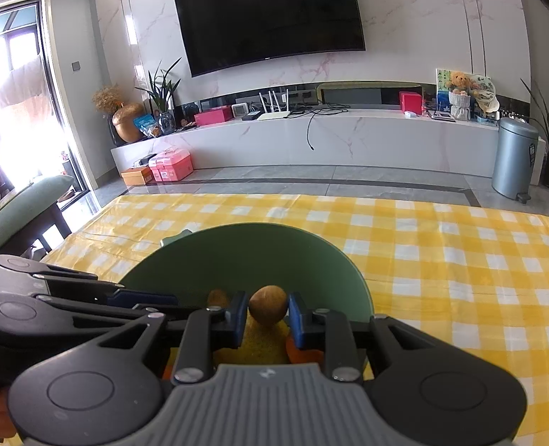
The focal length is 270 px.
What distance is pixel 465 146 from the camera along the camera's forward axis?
1.176 metres

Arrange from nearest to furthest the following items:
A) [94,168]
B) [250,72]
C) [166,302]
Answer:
[166,302] → [250,72] → [94,168]

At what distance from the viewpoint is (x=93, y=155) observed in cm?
213.5

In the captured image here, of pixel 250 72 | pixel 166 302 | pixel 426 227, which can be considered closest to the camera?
pixel 166 302

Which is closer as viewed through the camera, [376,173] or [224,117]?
[376,173]

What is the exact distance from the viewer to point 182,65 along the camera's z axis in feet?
5.672

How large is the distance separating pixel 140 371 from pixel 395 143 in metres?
1.556

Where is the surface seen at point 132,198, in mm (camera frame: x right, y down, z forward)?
(-336, -60, 570)

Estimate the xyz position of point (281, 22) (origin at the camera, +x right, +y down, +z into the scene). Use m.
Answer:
(0.051, -1.221, 1.291)

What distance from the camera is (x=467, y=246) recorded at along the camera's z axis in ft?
0.882

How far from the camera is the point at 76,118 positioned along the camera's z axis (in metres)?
1.881

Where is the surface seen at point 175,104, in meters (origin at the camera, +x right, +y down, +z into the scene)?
(-0.820, -0.994, 1.967)

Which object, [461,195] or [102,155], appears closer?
[461,195]

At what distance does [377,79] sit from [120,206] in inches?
61.18

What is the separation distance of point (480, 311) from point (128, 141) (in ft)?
8.222

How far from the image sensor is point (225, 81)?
67.82 inches

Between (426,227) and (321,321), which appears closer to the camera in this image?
(321,321)

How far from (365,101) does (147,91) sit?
1703mm

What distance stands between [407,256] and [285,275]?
15.1 cm

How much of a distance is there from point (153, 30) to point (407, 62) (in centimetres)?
189.8

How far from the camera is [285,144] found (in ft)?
5.199

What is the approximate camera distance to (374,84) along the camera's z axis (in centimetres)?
144.8

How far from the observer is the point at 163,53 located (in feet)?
5.529
